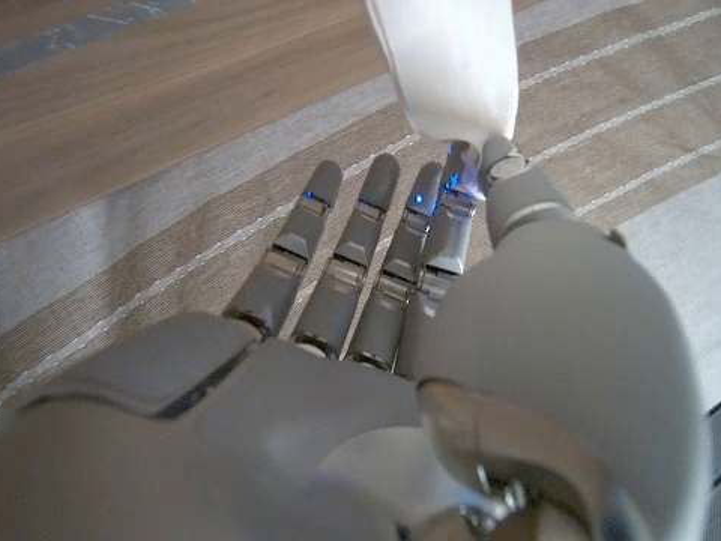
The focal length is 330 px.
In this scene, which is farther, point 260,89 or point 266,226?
point 266,226

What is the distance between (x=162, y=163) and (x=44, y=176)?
11.3cm

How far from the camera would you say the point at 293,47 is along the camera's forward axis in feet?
1.154

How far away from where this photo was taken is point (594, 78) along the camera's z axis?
525 mm

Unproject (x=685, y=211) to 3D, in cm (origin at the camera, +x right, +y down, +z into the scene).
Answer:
(62.4, -10.6, 56.3)

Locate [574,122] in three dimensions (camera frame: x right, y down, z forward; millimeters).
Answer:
(363, -231, 527)

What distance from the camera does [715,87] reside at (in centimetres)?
55.3

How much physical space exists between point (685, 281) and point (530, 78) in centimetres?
48.1

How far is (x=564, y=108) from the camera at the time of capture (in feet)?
1.718

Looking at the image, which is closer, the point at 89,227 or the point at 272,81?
the point at 272,81

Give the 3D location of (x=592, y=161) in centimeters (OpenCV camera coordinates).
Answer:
(40.5, -17.5, 53.6)

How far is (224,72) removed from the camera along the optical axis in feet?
1.127

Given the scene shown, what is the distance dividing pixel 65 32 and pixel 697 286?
931 millimetres

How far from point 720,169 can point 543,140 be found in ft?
1.312

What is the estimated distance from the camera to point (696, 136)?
555 millimetres

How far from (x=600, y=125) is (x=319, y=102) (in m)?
0.471

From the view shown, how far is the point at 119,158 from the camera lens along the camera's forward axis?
428mm

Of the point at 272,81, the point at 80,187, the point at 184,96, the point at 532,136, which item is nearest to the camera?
the point at 184,96

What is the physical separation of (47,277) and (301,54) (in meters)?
0.406

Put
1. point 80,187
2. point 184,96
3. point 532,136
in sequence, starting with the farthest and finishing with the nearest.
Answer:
point 532,136 > point 80,187 > point 184,96

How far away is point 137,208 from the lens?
1.571 feet

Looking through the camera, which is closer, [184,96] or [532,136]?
[184,96]

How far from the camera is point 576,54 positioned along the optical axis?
520mm
